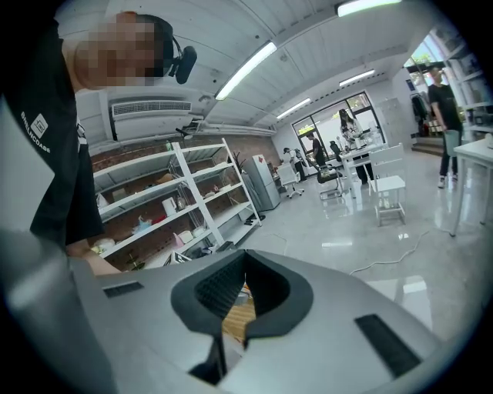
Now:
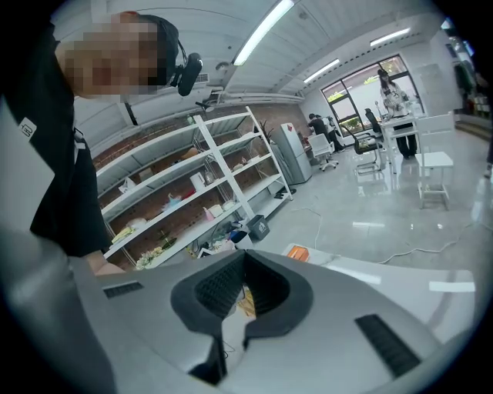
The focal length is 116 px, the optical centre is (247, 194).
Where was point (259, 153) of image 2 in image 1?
[232, 181]
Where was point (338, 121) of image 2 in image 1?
[305, 152]
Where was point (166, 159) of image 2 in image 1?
[140, 181]
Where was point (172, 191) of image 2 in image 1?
[143, 214]
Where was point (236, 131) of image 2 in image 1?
[210, 159]
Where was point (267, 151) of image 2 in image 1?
[238, 181]
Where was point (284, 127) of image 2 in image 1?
[255, 158]
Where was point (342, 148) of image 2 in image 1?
[306, 177]
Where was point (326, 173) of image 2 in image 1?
[292, 200]
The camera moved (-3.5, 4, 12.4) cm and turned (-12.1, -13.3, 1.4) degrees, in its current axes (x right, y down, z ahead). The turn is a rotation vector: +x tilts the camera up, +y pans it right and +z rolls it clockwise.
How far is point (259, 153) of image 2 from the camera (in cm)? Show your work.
In image 1: (232, 181)
Lens distortion: small
Corrected for the turn = (232, 181) rotated by (12.1, 13.3, -1.4) degrees = (258, 155)
Shift in y = 155 - 153 = 2 px, too small to triangulate
Estimated depth: about 270.4 cm
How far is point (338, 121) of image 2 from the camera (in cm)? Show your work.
In image 1: (305, 152)
Lens distortion: too large to triangulate
Estimated depth: about 346.8 cm
